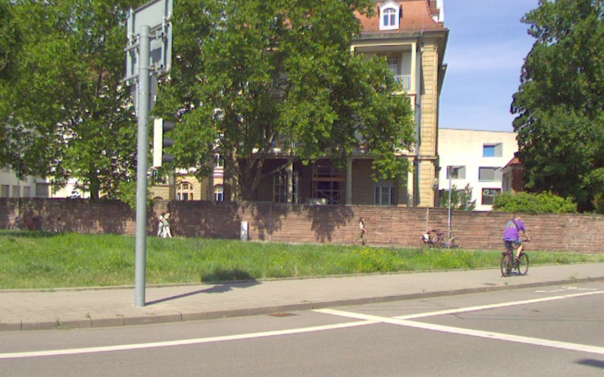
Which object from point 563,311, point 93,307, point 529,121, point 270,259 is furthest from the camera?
point 529,121

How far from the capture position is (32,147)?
42.7 metres

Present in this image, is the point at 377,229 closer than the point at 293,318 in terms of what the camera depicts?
No

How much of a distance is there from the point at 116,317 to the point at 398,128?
34.7 metres

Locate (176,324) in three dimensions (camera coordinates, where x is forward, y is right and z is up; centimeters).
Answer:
(987, -192, -200)

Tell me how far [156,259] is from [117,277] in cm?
351

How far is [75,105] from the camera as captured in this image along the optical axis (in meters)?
43.3

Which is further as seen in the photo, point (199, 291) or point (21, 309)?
point (199, 291)

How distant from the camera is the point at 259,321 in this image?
34.4 feet

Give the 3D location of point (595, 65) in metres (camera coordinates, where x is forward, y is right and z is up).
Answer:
(50.16, 20.67, 8.34)

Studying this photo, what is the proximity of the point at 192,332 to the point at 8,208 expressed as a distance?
4106cm

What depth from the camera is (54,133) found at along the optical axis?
44.0 metres

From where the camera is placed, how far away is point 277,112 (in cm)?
3881

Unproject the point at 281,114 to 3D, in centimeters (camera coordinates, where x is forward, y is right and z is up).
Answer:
(3777, -125, 401)

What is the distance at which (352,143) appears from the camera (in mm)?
43538

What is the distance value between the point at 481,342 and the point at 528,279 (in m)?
10.9

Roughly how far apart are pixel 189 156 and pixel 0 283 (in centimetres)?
2483

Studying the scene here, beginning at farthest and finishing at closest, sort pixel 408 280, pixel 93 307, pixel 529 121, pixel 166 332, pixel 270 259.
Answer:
pixel 529 121, pixel 270 259, pixel 408 280, pixel 93 307, pixel 166 332

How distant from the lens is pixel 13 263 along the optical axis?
1503cm

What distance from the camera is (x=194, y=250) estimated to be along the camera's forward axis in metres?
21.4

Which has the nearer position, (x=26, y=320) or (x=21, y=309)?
(x=26, y=320)

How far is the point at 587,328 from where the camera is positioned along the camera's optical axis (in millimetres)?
10666

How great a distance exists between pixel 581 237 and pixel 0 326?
3748 cm
